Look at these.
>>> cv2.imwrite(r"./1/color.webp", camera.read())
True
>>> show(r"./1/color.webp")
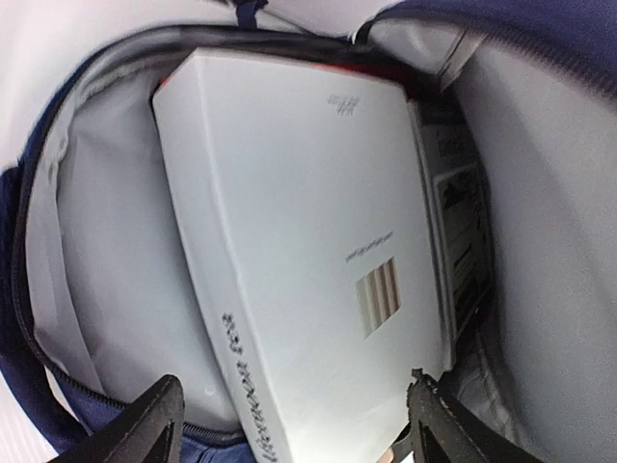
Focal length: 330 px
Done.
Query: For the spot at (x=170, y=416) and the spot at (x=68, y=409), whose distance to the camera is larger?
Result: the spot at (x=68, y=409)
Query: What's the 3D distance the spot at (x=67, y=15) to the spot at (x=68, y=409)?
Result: 0.219m
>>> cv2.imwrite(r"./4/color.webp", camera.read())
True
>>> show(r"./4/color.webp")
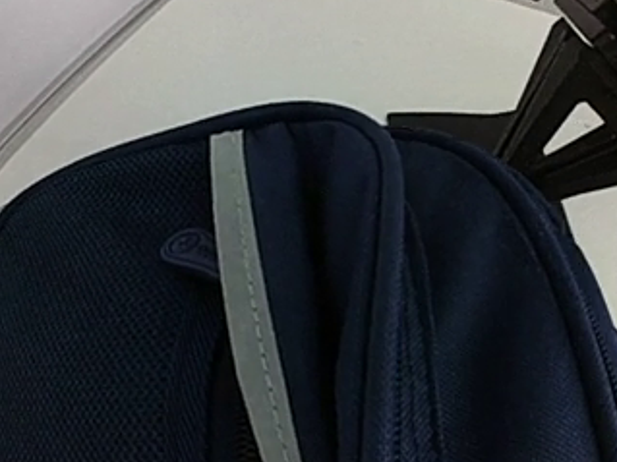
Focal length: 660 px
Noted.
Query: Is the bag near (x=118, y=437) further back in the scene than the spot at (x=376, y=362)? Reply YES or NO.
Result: YES
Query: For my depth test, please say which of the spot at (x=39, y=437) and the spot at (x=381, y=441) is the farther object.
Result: the spot at (x=39, y=437)
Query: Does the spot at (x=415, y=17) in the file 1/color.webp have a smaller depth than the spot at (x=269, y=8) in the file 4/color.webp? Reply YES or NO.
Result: YES
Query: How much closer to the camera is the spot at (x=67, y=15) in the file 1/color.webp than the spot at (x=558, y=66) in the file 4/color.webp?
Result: 0.095m
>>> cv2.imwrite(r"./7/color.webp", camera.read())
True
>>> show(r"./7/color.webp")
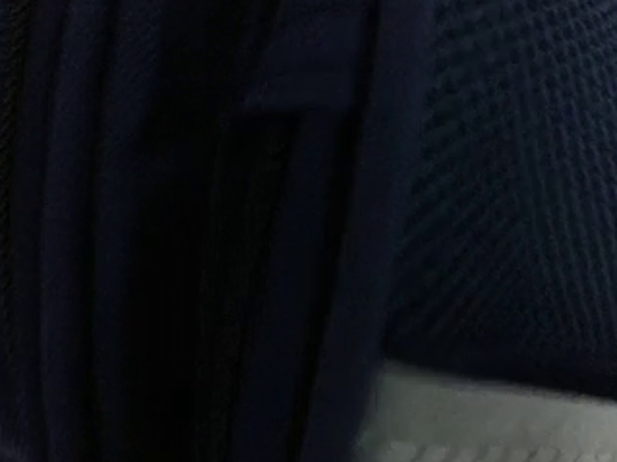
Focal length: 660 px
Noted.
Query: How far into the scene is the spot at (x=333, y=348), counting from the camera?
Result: 0.062m
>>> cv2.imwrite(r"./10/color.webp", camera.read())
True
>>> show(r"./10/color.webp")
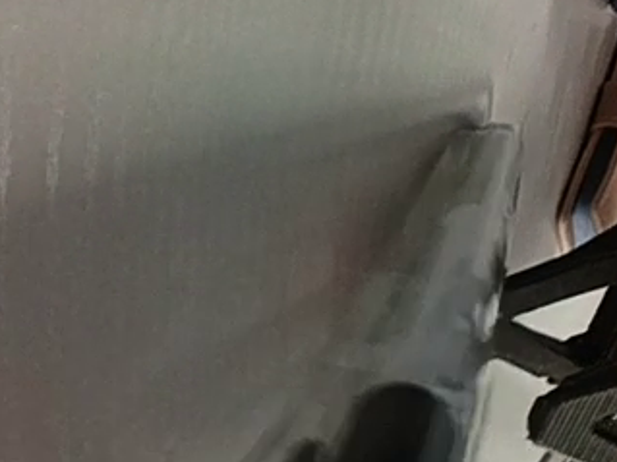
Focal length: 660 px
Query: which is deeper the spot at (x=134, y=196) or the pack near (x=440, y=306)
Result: the pack near (x=440, y=306)
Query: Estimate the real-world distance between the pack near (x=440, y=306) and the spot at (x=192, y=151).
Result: 0.051m
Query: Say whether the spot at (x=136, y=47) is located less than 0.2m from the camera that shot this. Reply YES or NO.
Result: YES
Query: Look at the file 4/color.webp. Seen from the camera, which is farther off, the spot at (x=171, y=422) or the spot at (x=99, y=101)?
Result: the spot at (x=99, y=101)
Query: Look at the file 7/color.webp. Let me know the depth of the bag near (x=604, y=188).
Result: 0.082m
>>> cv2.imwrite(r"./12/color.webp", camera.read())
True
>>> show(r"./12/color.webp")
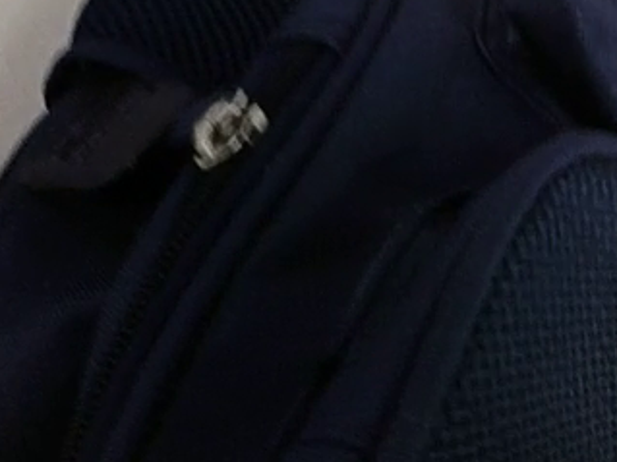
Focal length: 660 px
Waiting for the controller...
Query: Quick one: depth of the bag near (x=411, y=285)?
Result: 0.084m
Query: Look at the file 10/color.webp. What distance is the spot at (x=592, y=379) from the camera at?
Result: 0.136m
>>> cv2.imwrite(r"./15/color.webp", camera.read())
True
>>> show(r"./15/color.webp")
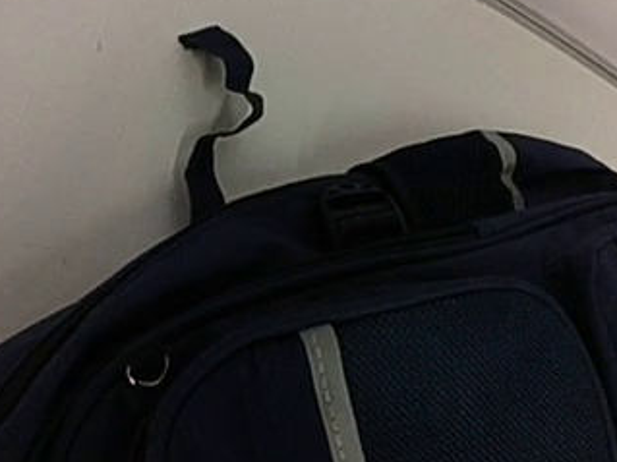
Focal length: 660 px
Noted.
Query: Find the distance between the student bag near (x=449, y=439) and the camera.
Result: 0.175m
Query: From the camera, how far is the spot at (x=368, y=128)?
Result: 0.376m
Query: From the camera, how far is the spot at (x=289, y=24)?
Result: 0.375m
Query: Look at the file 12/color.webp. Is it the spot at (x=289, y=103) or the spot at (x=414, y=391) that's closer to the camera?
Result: the spot at (x=414, y=391)
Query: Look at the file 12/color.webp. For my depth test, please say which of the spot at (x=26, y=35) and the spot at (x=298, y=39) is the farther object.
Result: the spot at (x=26, y=35)
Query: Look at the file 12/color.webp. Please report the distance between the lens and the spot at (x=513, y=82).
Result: 0.117m
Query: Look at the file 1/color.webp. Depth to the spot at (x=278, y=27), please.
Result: 0.265m
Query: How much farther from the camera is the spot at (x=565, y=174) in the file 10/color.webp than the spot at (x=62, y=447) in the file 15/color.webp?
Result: 0.079m
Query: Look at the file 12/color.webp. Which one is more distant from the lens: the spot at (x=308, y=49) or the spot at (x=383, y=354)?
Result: the spot at (x=308, y=49)
